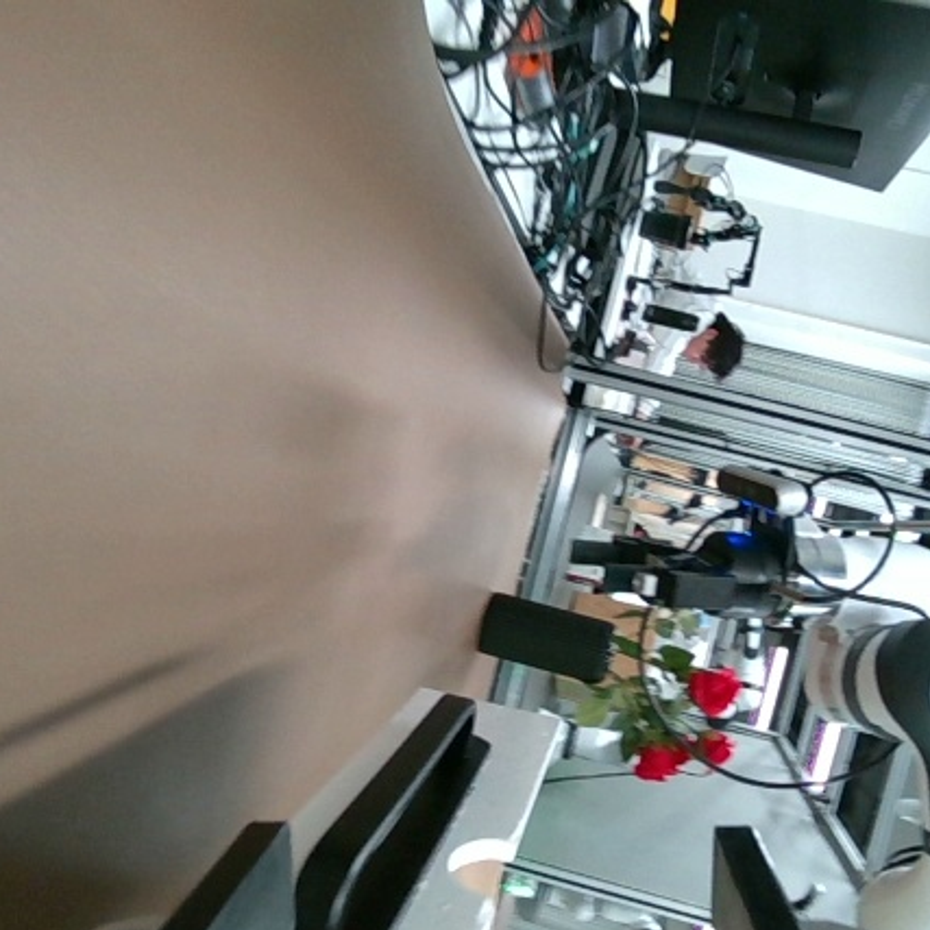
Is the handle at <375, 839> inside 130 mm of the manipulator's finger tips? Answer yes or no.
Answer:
yes
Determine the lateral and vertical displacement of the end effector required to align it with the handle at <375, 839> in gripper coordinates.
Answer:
left by 44 mm, then down by 37 mm
